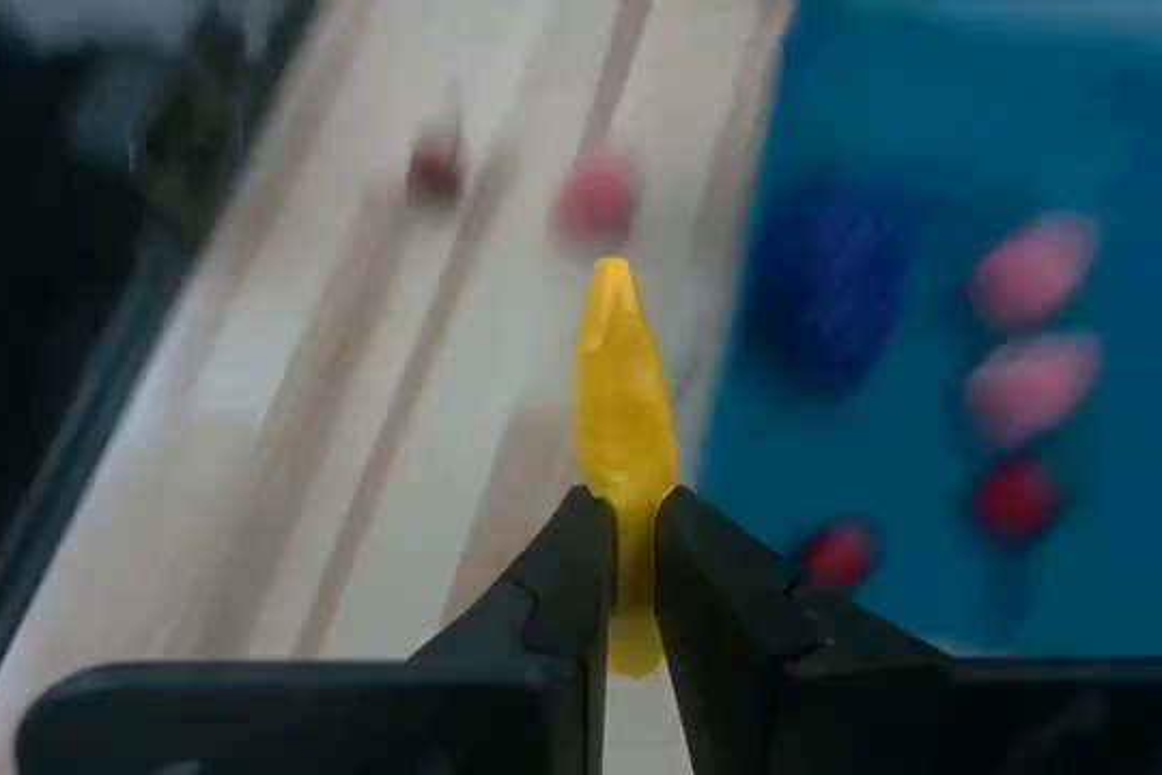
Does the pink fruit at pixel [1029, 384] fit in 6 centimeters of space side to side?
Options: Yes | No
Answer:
Yes
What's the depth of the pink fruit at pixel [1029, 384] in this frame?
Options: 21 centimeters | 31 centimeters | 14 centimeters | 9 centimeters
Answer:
21 centimeters
